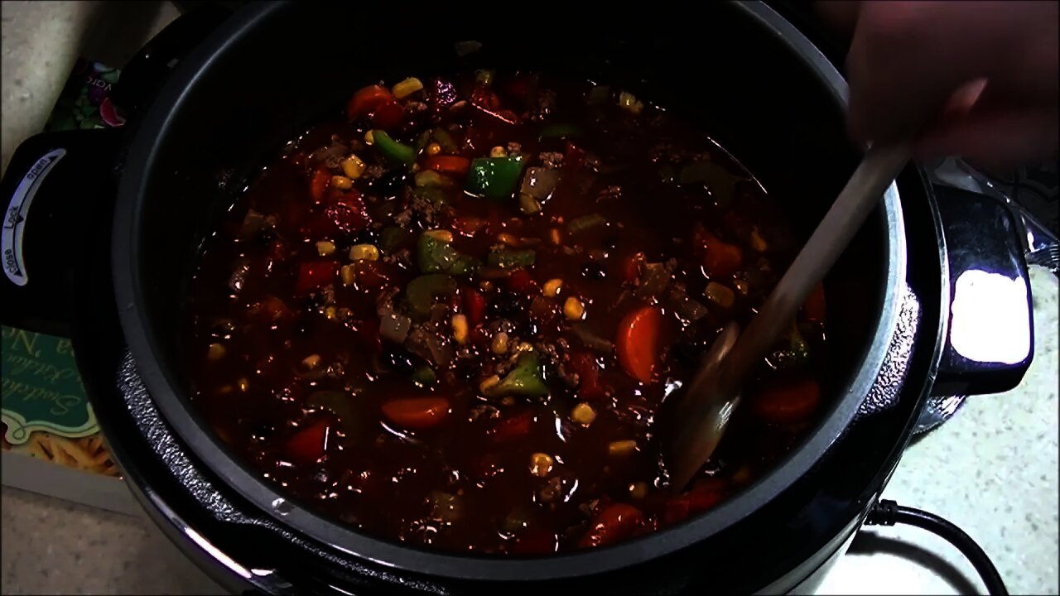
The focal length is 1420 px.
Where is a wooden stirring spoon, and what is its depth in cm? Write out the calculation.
Location: (772, 316)
Endpoints: (670, 475), (896, 144)
Apparent span = √((896 − 670)² + (475 − 144)²) = 401 px
Actual span ≈ 14.5 cm
Depth = focal length × actual span / apparent span = 1420 × 14.5 / 401 = 51.3 cm
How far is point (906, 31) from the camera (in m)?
0.380
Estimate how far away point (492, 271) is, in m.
0.582
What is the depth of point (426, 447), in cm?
54.1
